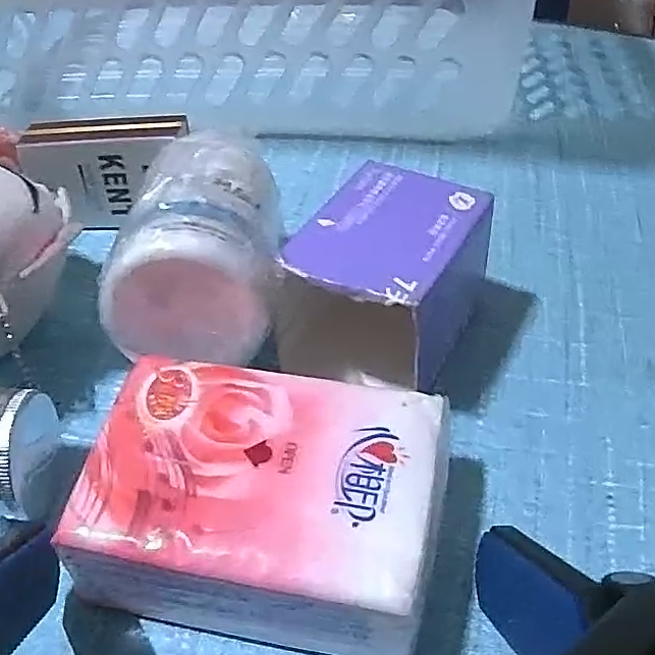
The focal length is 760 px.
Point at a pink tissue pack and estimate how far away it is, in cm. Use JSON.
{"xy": [259, 489], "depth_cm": 14.5}
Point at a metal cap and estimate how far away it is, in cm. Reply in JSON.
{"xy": [13, 454], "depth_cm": 15.7}
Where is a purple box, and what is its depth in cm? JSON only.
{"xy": [391, 265], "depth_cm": 17.4}
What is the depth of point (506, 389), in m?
0.193
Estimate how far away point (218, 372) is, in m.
0.168
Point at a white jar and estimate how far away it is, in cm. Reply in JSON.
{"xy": [198, 255], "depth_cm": 16.7}
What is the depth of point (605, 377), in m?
0.193
